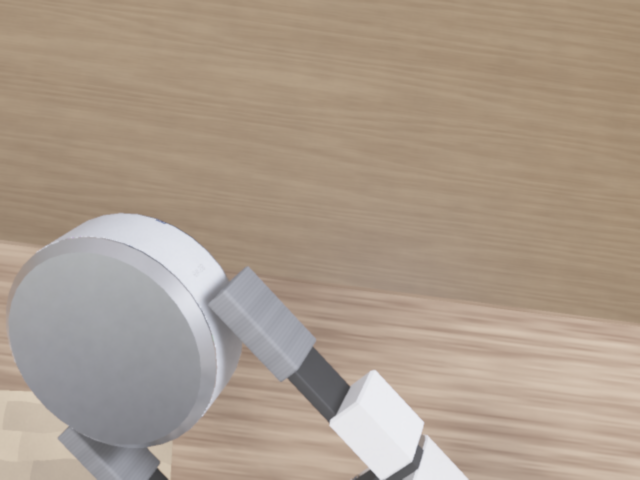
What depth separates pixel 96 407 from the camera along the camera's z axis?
32.2cm

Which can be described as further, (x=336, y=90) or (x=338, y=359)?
(x=336, y=90)

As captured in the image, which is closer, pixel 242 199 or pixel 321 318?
pixel 321 318

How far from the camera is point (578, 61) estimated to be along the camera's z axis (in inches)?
56.68

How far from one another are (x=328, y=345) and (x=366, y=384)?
126 mm

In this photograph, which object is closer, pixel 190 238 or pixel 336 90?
pixel 190 238

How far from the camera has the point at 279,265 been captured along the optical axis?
1.366 m

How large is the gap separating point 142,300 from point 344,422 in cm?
8.1

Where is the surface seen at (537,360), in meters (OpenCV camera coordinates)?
(0.109, 0.061, 0.438)

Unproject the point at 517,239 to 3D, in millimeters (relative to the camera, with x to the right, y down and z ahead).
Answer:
(316, -1, 1391)

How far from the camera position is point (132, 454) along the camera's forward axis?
0.352 m

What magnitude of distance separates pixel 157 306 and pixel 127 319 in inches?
0.54

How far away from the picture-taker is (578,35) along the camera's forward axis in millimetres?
1446

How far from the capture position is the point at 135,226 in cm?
31.4

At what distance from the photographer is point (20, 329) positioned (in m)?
0.320

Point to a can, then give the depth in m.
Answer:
(122, 330), 0.307 m

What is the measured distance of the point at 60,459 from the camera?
0.419 metres
